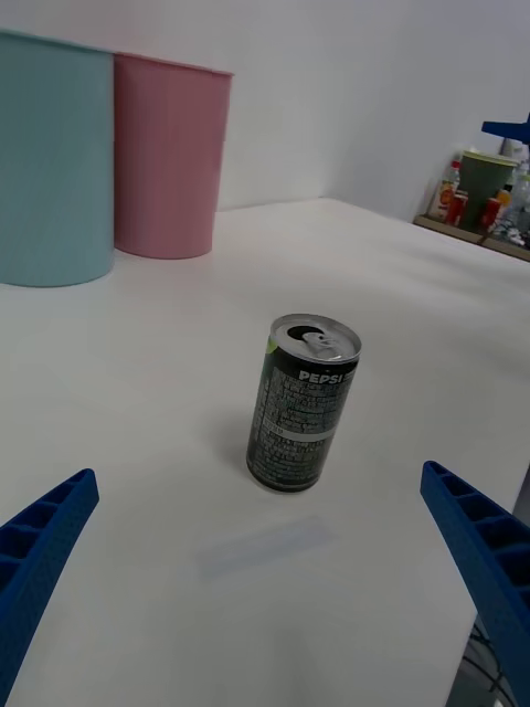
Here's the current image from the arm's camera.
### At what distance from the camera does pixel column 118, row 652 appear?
~0.189 m

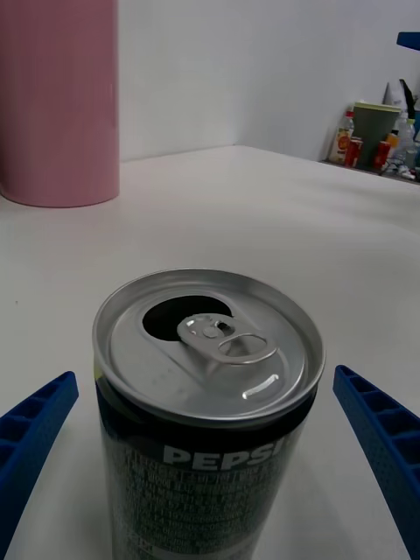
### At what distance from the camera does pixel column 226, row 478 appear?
~0.068 m

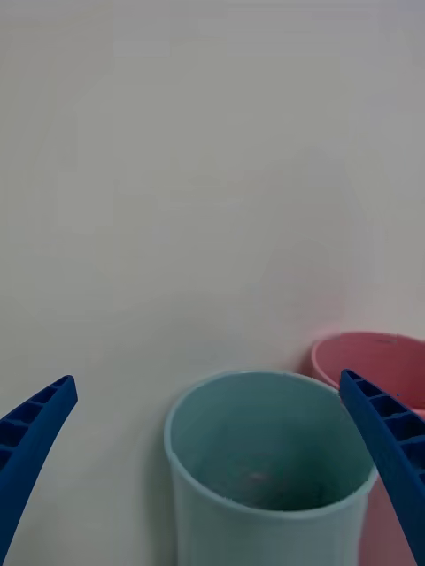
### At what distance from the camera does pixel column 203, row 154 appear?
~0.285 m

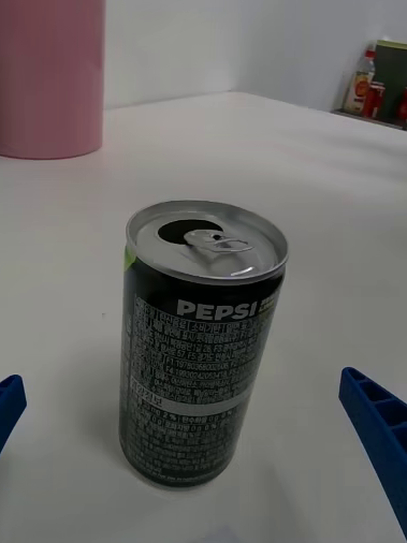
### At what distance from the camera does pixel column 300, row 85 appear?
~1.227 m

